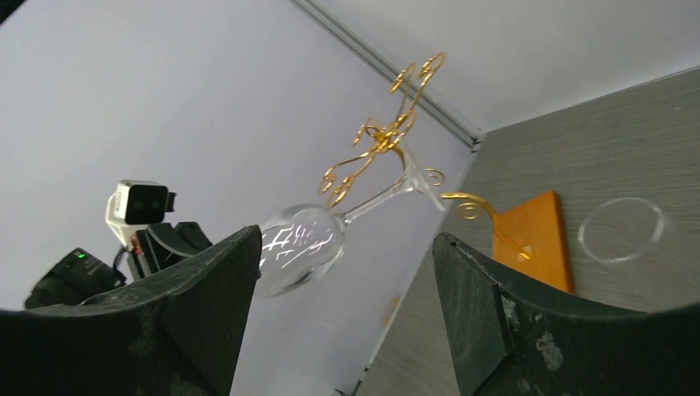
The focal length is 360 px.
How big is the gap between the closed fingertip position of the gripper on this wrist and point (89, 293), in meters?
0.321

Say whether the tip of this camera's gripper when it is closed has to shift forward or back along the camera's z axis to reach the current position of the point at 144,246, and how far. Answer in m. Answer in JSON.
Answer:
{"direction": "forward", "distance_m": 0.176}

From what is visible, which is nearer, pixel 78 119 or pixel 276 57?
pixel 78 119

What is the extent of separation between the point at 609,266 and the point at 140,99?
78.3cm

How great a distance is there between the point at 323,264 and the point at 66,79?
66.7 cm

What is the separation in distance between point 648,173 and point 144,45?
0.889 m

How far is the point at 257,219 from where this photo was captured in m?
0.772

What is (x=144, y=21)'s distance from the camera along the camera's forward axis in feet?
2.308

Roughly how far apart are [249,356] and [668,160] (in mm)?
796

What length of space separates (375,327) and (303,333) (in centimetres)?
17.9

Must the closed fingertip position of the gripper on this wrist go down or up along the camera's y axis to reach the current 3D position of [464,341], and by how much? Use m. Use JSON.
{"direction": "down", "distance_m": 0.027}

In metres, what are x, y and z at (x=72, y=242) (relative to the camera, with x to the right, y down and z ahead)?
(-0.508, 0.078, 0.641)

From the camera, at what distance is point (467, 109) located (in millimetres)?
898

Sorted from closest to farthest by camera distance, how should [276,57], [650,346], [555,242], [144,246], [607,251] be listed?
[650,346], [607,251], [144,246], [555,242], [276,57]

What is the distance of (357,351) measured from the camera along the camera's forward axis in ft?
2.772

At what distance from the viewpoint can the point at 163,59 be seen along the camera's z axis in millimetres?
714

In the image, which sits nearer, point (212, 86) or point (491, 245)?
point (491, 245)

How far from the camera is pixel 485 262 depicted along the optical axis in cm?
10.5

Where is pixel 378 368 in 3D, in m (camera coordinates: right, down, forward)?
(0.055, 0.352, 0.740)

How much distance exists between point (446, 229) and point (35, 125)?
0.830m

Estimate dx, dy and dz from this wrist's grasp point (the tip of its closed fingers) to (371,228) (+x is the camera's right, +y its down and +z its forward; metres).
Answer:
(0.052, 0.054, 0.727)

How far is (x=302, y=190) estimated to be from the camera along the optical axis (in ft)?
2.665

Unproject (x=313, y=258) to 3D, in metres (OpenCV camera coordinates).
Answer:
(-0.033, 0.050, 0.301)

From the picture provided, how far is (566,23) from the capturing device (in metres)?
0.579

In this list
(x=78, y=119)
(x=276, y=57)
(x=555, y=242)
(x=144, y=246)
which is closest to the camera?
(x=144, y=246)

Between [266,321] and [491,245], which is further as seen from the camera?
[266,321]

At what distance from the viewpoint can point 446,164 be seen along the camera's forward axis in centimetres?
97.0
